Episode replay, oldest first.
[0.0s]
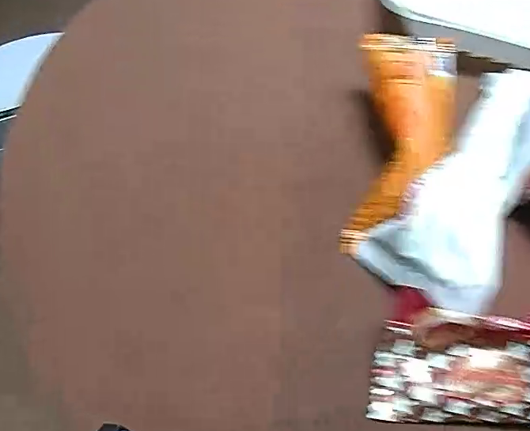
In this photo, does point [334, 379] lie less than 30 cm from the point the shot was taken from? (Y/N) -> Y
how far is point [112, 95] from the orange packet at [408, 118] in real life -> approximately 19.1 cm
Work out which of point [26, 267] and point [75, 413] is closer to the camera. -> point [75, 413]
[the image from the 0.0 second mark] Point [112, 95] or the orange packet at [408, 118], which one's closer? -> the orange packet at [408, 118]
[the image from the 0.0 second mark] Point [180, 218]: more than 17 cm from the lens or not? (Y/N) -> Y
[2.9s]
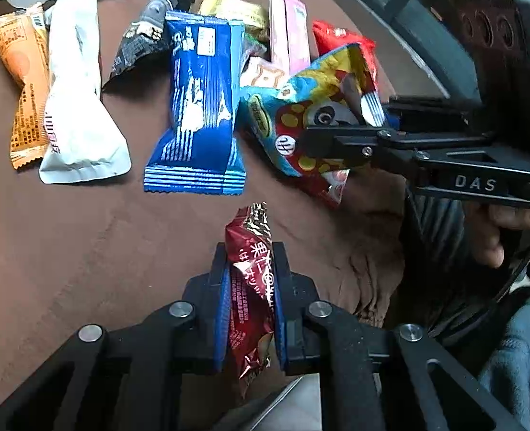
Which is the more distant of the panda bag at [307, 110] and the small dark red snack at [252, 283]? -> the panda bag
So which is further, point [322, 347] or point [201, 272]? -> point [201, 272]
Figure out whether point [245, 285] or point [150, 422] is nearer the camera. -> point [150, 422]
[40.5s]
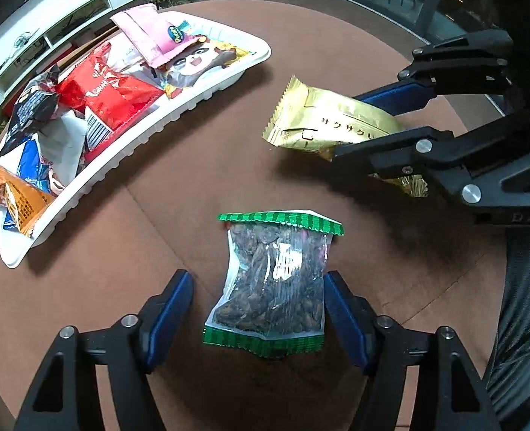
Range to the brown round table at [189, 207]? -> approximately 14.1 cm
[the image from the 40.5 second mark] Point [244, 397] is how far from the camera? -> approximately 10.4 cm
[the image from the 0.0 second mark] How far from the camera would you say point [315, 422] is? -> approximately 17.7 cm
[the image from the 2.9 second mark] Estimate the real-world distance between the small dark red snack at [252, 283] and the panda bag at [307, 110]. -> approximately 13.7 cm
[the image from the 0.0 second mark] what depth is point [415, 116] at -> approximately 22.7 cm
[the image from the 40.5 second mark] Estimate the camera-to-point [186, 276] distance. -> approximately 10.5 cm
